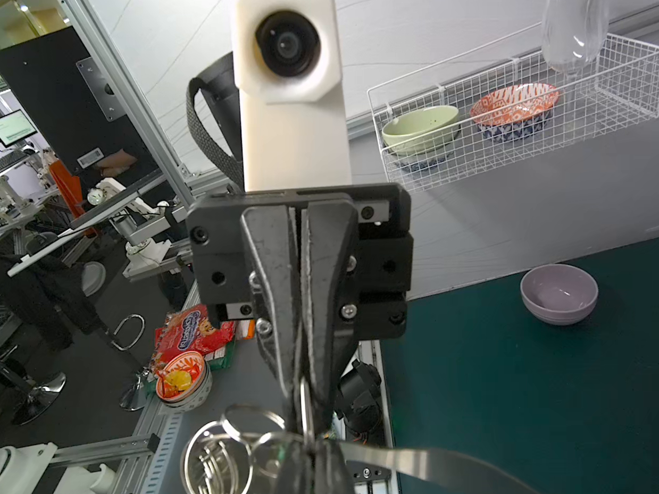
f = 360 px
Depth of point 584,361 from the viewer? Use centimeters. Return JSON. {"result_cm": 63.1}
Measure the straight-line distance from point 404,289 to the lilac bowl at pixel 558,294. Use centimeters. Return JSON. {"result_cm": 70.8}
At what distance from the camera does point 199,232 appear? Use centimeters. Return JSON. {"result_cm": 15.4}
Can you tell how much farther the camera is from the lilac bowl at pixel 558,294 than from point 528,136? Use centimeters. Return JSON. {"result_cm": 17.1}
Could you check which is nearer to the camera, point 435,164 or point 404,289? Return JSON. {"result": "point 404,289"}
